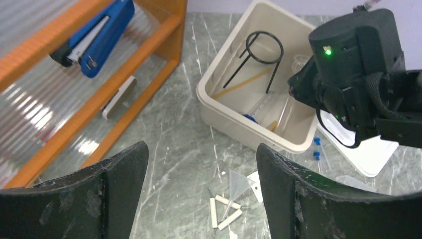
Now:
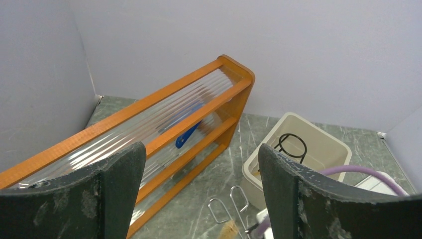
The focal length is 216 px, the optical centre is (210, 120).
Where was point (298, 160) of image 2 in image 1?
[273, 66]
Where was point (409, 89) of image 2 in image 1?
out of view
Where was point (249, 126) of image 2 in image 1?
[207, 30]
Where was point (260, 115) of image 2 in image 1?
[220, 12]
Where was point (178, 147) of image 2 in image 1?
[92, 76]
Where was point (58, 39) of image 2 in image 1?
out of view
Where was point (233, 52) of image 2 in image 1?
out of view
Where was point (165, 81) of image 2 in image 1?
out of view
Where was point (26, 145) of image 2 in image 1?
out of view
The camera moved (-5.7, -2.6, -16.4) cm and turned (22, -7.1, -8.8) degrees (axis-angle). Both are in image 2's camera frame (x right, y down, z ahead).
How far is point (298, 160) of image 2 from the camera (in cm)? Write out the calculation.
Match in image 1: (273, 66)
Lens distortion: small
Corrected for the turn = (273, 66) rotated by (-22, 7.1, 8.8) degrees = (304, 162)
Parallax in x = 304 - 298 = 6 px, too small to triangulate
Depth ≈ 70.0 cm
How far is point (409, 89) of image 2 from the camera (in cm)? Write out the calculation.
Match in image 1: out of view, so can't triangulate
Depth ≈ 73.7 cm
